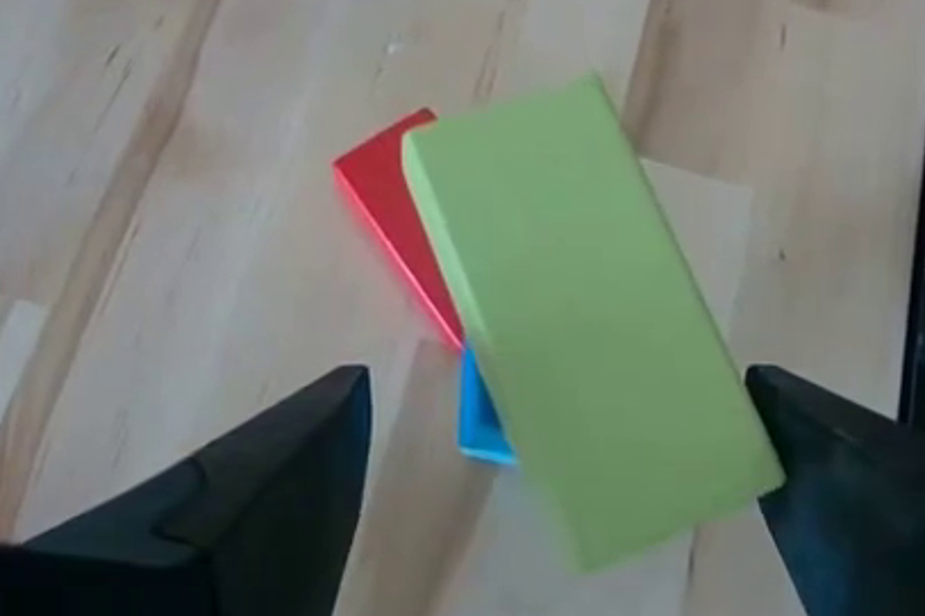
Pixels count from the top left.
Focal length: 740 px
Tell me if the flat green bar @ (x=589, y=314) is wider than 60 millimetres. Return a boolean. False
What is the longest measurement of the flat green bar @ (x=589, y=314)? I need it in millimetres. Roughly 60 millimetres.
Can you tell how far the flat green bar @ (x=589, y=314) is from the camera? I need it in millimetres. Close to 94 millimetres.
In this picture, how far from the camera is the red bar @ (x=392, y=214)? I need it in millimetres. Maybe 190 millimetres.
